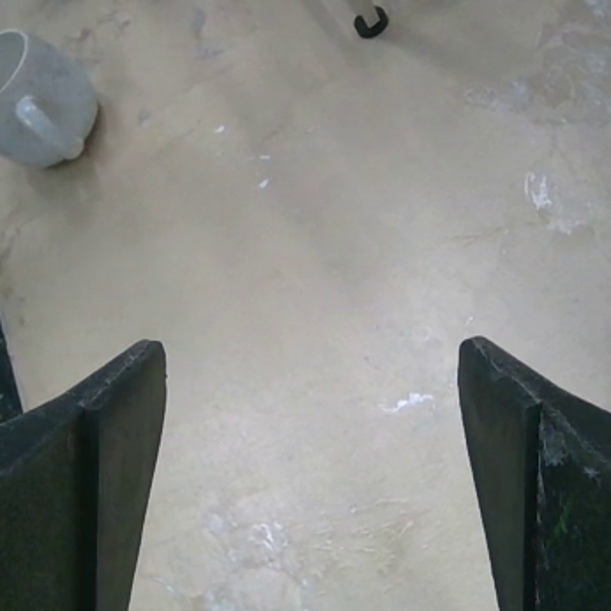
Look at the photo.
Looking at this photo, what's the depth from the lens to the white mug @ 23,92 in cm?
50.8 cm
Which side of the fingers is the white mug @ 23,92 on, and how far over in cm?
left 21.4 cm
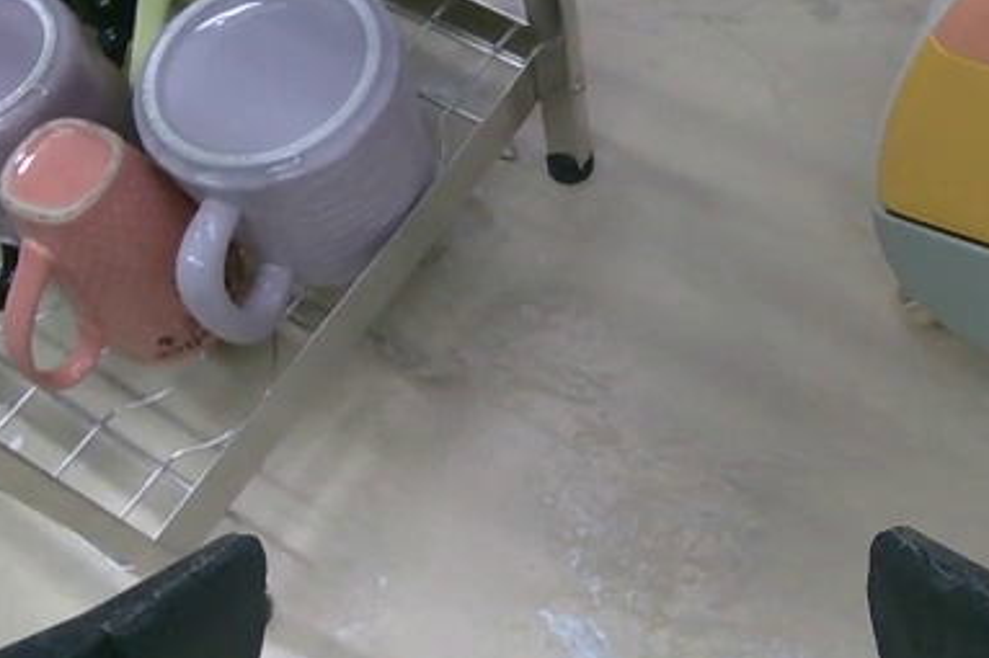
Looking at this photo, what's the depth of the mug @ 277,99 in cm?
36.6 cm
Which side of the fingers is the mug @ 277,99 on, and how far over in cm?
left 10.5 cm
